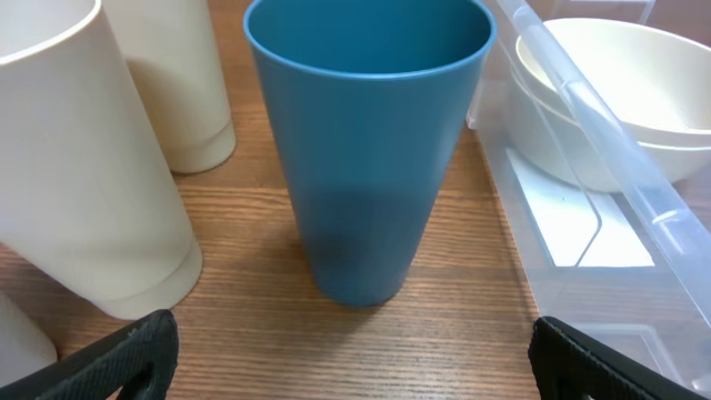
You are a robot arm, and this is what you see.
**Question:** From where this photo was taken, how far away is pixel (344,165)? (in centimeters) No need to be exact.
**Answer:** Approximately 13 centimeters.

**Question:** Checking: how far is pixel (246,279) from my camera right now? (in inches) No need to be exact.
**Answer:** Somewhere near 10 inches.

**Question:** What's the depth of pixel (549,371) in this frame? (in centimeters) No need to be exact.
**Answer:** About 9 centimeters from the camera.

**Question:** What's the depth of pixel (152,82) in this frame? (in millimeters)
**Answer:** Its depth is about 246 millimeters.

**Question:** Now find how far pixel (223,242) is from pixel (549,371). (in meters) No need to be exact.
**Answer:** Somewhere around 0.23 meters.

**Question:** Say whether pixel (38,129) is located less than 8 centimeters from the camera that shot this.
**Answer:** Nope

